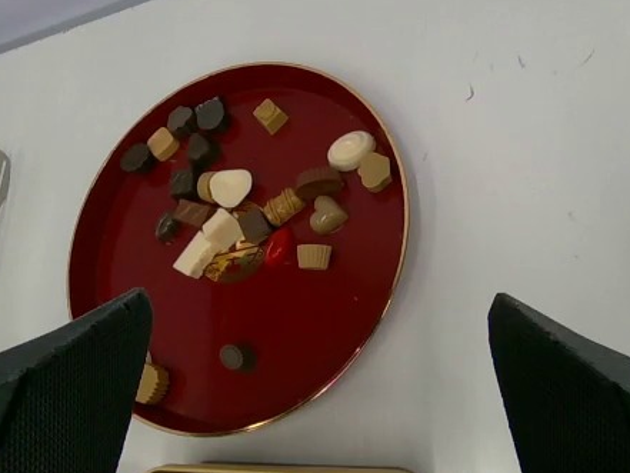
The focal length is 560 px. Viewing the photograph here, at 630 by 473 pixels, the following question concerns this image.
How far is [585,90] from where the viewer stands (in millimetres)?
382

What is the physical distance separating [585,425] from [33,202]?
1.929 ft

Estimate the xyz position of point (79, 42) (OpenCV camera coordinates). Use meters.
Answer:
(-0.265, -0.218, 0.632)

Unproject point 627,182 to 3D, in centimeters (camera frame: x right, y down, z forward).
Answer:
(20.0, -3.5, 35.2)

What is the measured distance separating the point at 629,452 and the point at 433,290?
0.991 feet

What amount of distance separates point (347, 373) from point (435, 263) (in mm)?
97

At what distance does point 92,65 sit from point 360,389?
0.459 metres

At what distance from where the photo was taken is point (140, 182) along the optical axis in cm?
51.5

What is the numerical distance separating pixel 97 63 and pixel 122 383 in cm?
55.7

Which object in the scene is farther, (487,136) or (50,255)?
(50,255)

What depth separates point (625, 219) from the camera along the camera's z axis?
0.346m

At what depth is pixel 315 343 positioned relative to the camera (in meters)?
0.399

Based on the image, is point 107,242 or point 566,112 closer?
point 566,112

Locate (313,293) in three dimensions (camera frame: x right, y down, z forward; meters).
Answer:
(-0.001, 0.042, 0.412)

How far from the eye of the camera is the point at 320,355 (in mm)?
394

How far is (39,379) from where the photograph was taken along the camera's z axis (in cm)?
9.4

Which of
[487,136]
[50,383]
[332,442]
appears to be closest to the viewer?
[50,383]

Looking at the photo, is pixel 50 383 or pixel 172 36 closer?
pixel 50 383

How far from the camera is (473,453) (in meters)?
0.338

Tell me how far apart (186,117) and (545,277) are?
0.324m

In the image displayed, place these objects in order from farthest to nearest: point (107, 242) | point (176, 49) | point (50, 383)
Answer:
point (176, 49)
point (107, 242)
point (50, 383)

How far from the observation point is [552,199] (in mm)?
368

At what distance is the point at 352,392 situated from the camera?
1.249 ft
